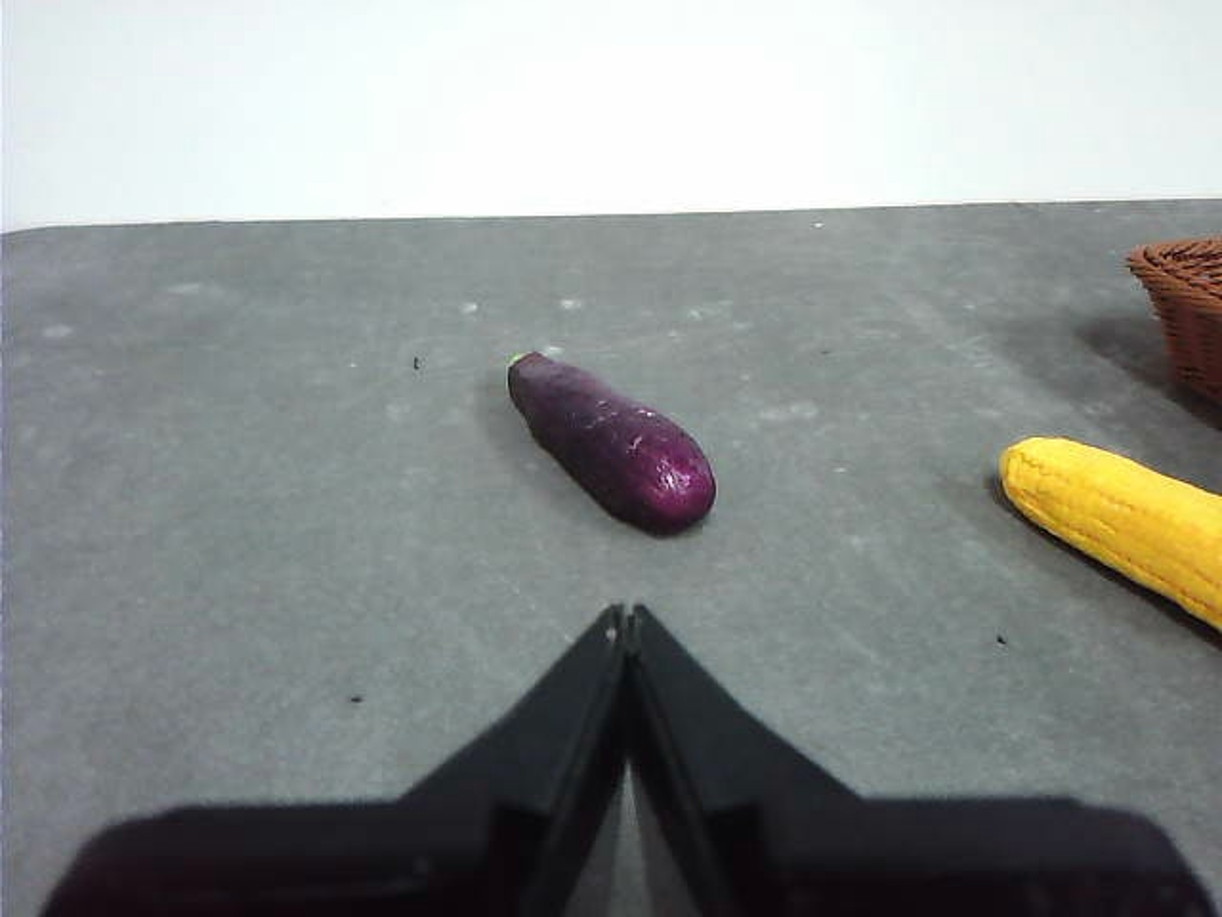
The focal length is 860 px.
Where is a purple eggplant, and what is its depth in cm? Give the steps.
Location: (611, 446)
Edges: (577, 482), (636, 402)
Size in the image = √((636 - 577)² + (482 - 402)²) = 99 px
Actual size ≈ 4.2 cm
Depth = focal length · actual size / size in the image = 860 · 4.2 / 99 = 36.5 cm
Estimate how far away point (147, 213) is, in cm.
67.7
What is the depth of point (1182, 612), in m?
0.32
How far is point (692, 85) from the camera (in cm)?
67.8
